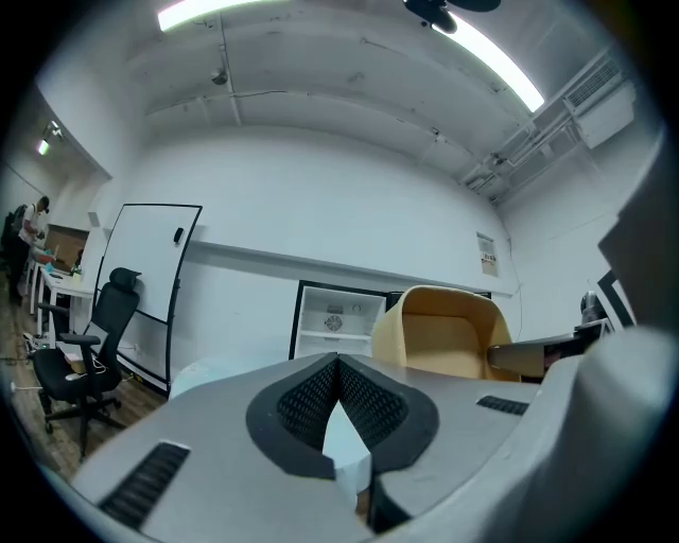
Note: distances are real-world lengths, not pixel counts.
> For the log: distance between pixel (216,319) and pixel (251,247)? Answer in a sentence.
In the real scene, pixel (216,319) and pixel (251,247) are separated by 65.0cm, point to point.
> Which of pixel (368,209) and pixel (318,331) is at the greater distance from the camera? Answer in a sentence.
Comparing how far pixel (368,209) and pixel (318,331) are from the camera, the farther is pixel (368,209).
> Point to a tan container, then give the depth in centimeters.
(451,331), 14.9cm
